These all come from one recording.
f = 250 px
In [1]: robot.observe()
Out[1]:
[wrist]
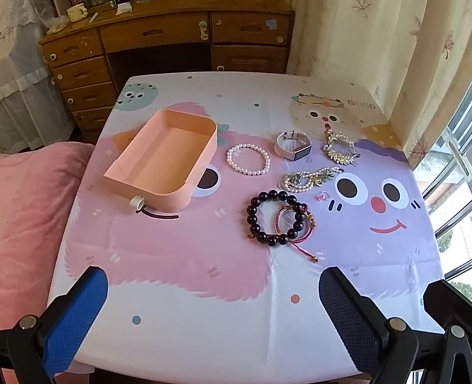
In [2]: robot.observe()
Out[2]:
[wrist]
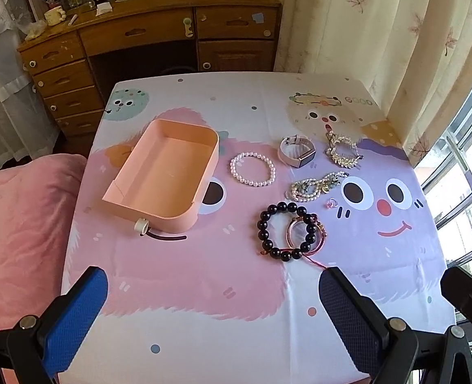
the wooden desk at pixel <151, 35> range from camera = 84.9 cm
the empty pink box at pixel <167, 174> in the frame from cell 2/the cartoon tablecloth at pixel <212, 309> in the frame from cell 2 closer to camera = the cartoon tablecloth
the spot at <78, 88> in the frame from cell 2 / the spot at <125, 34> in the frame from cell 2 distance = 38.7 cm
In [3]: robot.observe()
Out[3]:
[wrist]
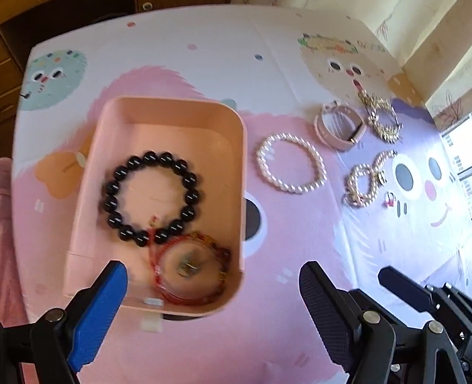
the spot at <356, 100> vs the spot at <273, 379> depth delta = 12.8 cm
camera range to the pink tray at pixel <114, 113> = 20.7 cm
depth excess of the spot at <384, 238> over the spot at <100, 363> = 9.3 cm
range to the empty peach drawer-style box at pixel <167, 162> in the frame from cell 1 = 42.7 cm
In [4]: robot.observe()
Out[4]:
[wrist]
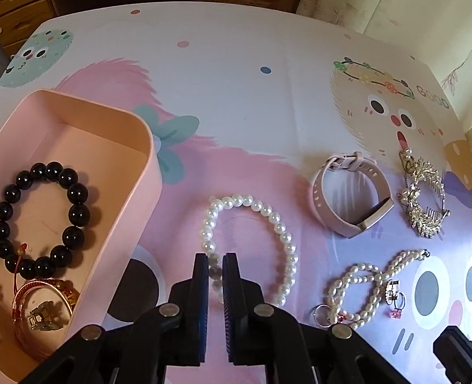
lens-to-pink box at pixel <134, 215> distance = 12.9 cm
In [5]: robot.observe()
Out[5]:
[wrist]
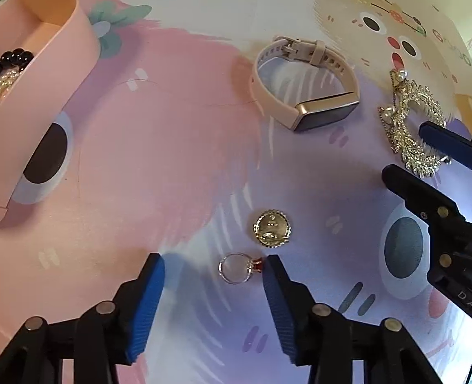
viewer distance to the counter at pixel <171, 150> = 13.3 cm
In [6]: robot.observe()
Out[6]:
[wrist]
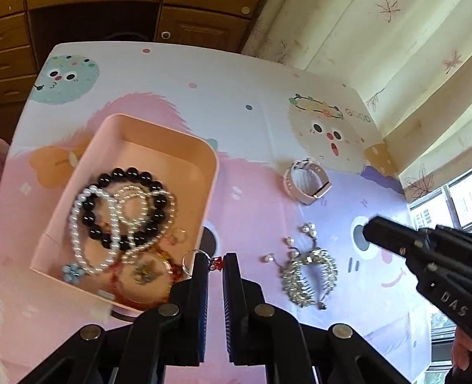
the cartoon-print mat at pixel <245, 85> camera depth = 39.2 cm
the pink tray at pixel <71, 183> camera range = 19.0 cm
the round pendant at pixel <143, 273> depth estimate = 21.9 cm
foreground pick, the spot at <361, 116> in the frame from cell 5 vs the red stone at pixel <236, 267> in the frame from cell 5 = the red stone at pixel <236, 267> in the frame from cell 5
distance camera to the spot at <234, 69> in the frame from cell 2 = 105.2 cm
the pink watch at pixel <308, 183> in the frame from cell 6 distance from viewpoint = 34.5 cm
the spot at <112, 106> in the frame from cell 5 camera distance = 13.4 cm
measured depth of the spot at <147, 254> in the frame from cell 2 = 33.6 cm
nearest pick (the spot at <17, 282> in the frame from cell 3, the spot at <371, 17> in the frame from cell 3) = the spot at <17, 282> in the frame from cell 3
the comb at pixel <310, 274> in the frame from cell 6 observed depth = 28.5 cm
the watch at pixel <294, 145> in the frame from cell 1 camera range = 46.4 cm
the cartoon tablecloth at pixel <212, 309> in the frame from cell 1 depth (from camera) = 30.0 cm
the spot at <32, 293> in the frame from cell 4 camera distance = 12.2 cm
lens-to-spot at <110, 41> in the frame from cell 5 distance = 14.2 cm
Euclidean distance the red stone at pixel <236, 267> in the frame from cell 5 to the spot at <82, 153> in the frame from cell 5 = 11.1 cm
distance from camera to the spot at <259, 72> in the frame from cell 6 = 42.5 cm
